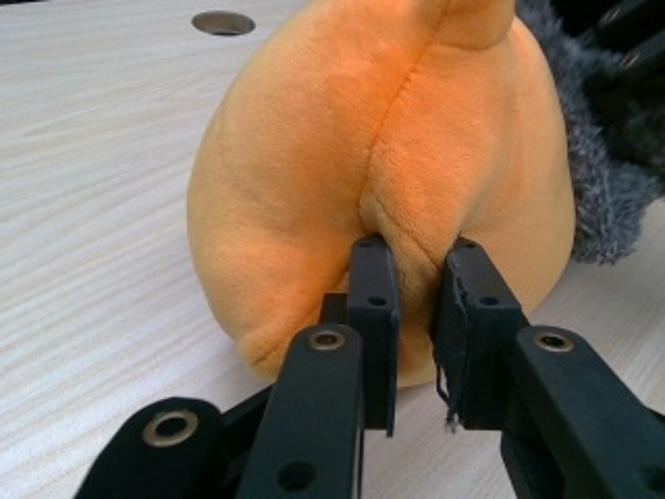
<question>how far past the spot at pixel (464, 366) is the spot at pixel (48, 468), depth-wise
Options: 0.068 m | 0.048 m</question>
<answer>0.068 m</answer>
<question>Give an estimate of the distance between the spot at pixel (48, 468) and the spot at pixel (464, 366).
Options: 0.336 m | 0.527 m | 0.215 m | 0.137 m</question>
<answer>0.137 m</answer>
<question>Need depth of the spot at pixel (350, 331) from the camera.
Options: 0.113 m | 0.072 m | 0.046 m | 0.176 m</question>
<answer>0.072 m</answer>
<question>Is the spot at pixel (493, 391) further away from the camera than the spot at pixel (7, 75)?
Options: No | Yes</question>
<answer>No</answer>
